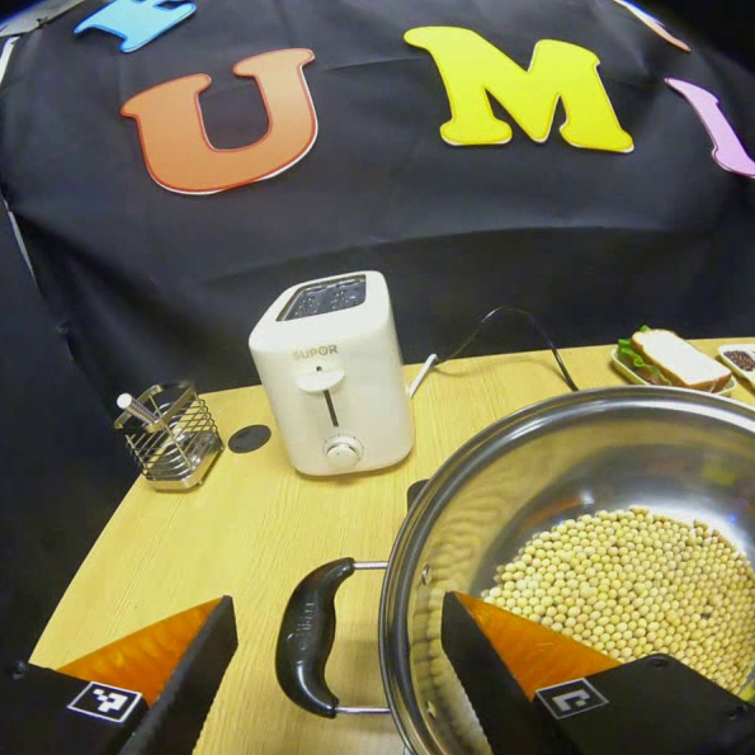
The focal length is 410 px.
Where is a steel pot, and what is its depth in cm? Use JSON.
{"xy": [673, 449], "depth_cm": 19.7}
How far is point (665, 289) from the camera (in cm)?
51.0
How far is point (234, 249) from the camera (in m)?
0.52
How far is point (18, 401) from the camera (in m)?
0.49
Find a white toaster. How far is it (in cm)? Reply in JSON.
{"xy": [324, 341], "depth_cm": 29.0}
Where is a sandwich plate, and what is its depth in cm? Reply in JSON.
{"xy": [617, 358], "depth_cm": 43.9}
